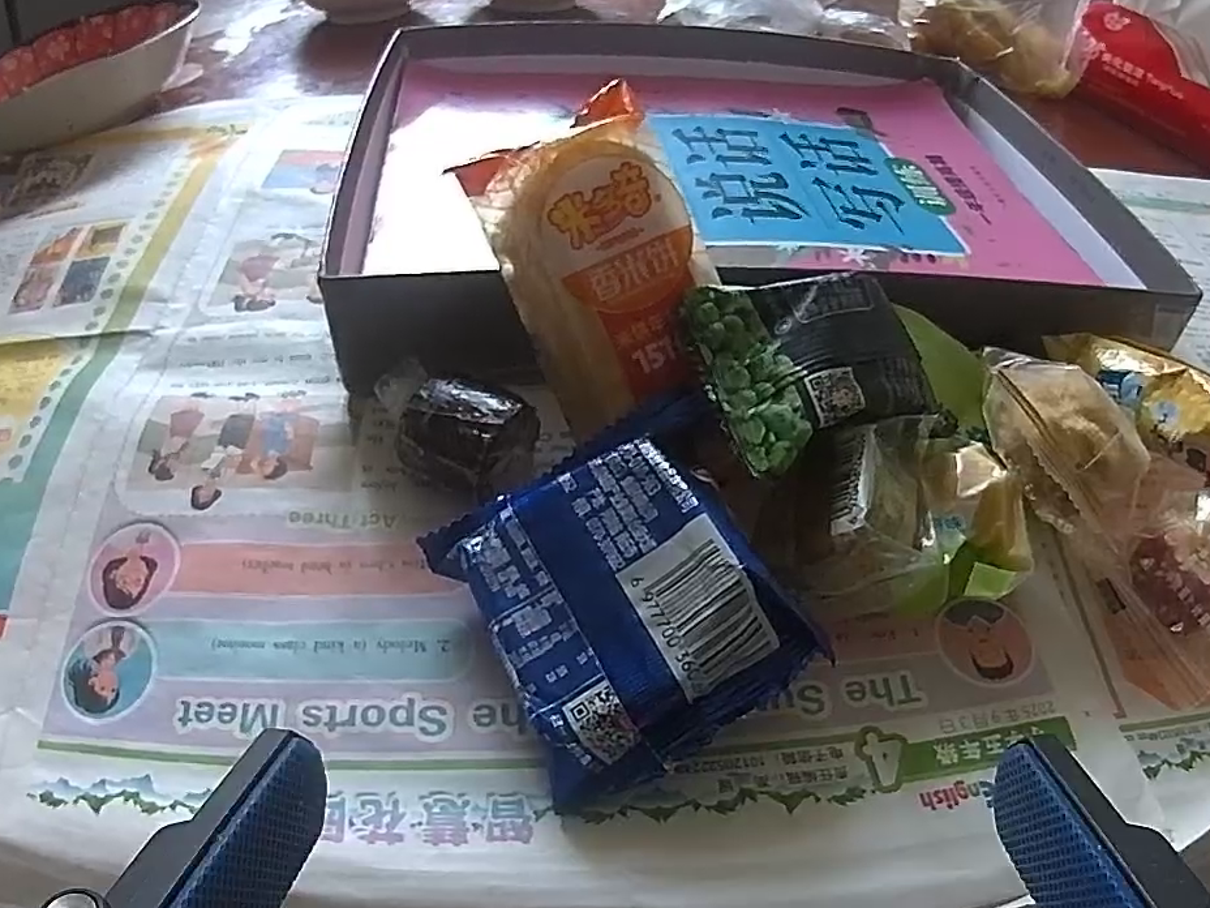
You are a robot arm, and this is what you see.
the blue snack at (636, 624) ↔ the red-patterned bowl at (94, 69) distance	400 millimeters
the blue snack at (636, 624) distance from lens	152 millimeters
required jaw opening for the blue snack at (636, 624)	52 millimeters
